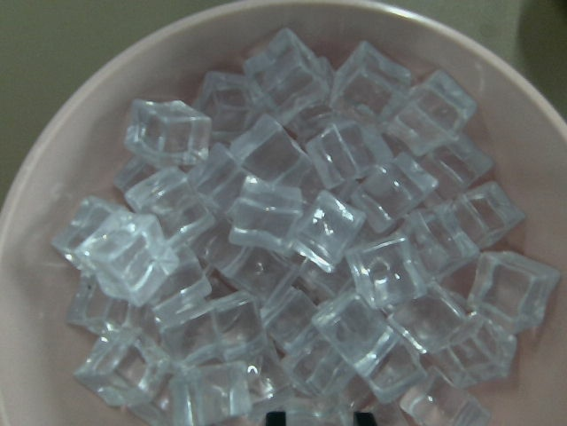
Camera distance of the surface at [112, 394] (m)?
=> Around 0.155 metres
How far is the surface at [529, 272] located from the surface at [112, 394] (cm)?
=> Around 16.1 centimetres
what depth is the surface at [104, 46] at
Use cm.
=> Around 23.4 centimetres
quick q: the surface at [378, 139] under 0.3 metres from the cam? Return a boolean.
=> True
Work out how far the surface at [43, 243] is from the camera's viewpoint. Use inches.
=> Around 5.6 inches
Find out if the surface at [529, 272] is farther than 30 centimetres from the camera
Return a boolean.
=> False
